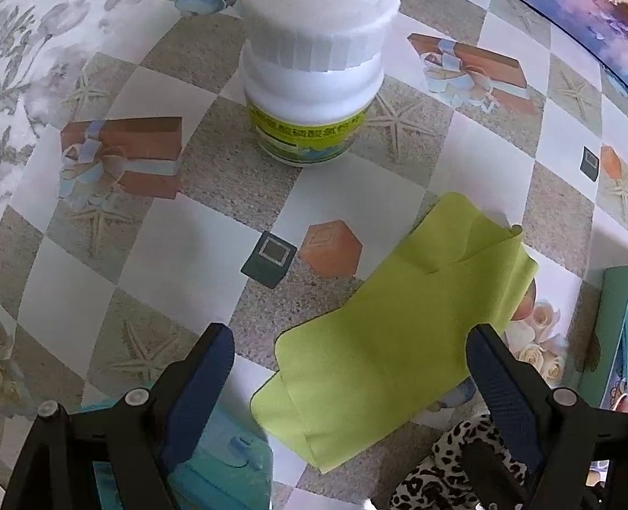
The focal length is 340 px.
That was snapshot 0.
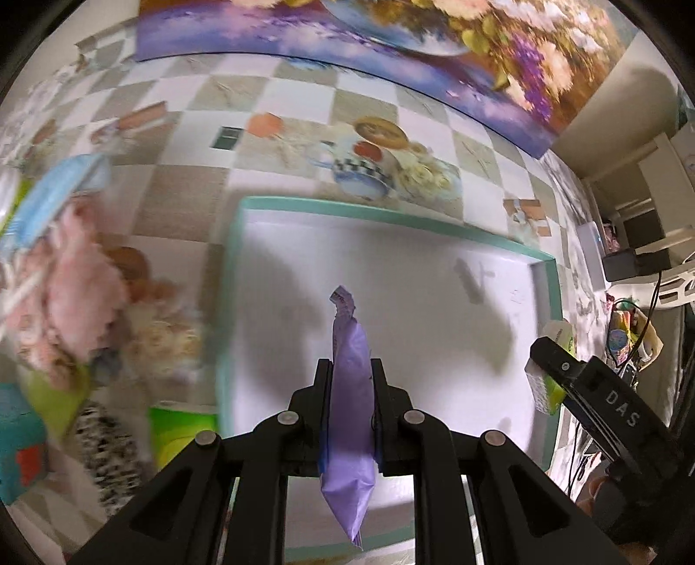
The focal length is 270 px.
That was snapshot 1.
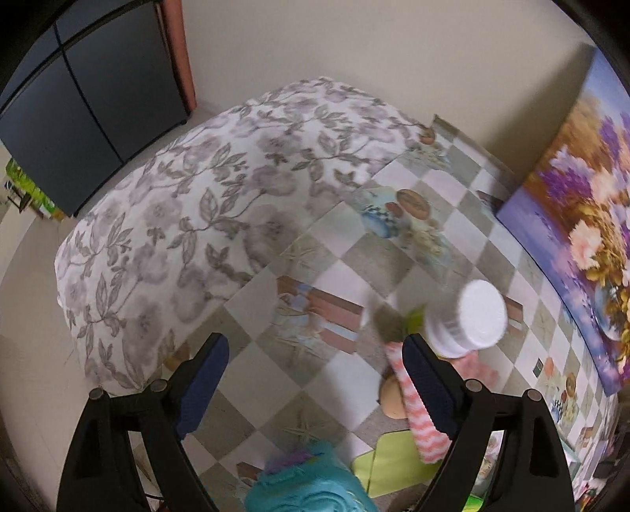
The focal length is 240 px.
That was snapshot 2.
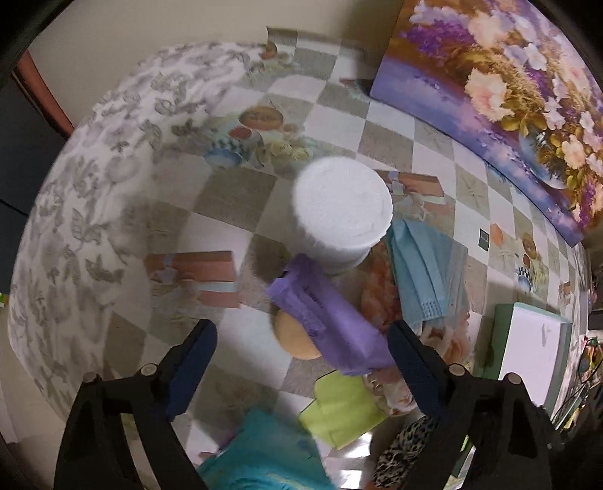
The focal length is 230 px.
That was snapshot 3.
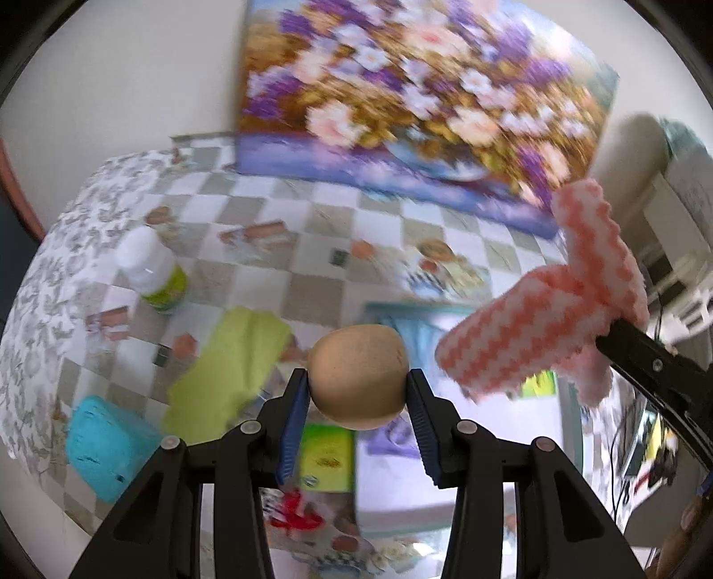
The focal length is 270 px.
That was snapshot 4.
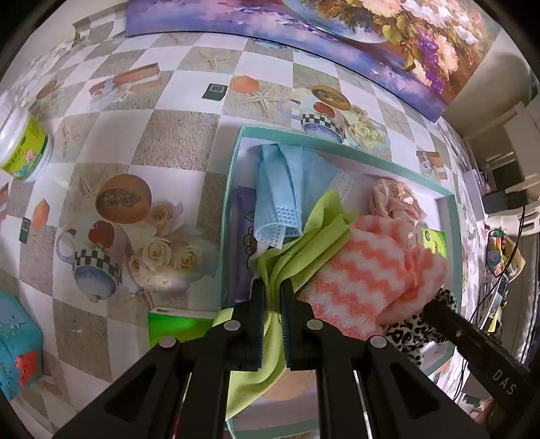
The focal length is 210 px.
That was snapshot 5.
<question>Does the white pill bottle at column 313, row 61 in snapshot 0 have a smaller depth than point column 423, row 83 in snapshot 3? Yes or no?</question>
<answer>yes</answer>
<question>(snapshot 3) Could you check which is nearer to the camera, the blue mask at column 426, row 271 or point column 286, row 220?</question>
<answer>the blue mask at column 426, row 271</answer>
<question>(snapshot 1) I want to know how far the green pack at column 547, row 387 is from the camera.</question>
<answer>13.6 centimeters</answer>
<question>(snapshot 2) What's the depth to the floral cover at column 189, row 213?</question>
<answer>27.7 centimeters</answer>
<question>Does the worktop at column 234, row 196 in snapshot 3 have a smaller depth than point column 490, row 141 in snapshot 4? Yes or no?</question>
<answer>yes</answer>
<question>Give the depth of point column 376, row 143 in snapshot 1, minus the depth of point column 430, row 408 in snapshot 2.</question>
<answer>12.9 centimeters</answer>
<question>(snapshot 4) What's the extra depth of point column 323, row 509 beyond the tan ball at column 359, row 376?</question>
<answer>9.6 centimeters</answer>
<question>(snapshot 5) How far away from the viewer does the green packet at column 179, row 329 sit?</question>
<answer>10.7 centimeters</answer>
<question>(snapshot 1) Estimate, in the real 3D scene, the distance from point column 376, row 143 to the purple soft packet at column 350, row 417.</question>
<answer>21.5 centimeters</answer>
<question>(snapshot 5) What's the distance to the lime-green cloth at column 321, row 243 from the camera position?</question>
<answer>12.1 centimeters</answer>
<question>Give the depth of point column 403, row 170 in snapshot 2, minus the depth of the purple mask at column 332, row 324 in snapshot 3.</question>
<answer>18.4 centimeters</answer>
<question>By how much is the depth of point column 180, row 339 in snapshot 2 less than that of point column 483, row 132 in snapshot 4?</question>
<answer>9.3 centimeters</answer>
